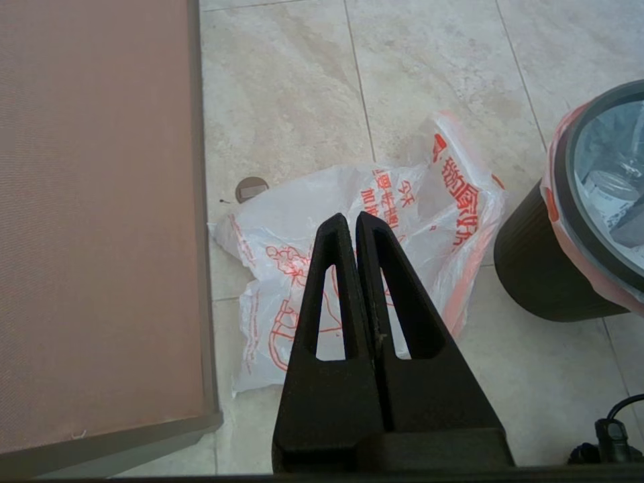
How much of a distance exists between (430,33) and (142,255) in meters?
0.735

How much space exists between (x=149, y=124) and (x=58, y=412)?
0.358 metres

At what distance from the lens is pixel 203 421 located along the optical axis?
1.902 feet

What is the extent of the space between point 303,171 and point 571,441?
0.597 meters

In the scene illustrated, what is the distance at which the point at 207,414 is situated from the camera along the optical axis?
59.5cm

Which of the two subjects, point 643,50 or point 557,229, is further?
point 643,50

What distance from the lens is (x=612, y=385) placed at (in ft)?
2.183

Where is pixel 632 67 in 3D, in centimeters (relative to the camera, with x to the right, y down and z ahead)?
(59.5, -33.4, 84.6)

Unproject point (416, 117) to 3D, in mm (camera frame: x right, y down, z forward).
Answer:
(176, -233, 827)

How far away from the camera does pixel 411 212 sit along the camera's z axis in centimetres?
65.8

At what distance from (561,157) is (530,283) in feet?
0.713

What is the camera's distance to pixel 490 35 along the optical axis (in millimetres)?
890

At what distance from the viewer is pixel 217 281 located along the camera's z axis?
0.699 m

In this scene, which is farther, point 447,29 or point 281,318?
point 447,29

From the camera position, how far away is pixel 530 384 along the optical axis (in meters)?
0.665

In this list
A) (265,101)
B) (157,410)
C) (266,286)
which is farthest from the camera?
(265,101)

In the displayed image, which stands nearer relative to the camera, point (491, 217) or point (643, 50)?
point (491, 217)

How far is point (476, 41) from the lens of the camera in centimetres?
88.5

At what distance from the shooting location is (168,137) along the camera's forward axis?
2.004ft

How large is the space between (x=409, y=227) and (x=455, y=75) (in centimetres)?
40.5

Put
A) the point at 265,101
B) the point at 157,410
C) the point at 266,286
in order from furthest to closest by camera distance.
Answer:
the point at 265,101, the point at 266,286, the point at 157,410

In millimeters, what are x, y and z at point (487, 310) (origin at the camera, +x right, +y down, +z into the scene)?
(264, 111, 703)

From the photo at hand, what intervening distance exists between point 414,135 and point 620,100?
0.990 ft
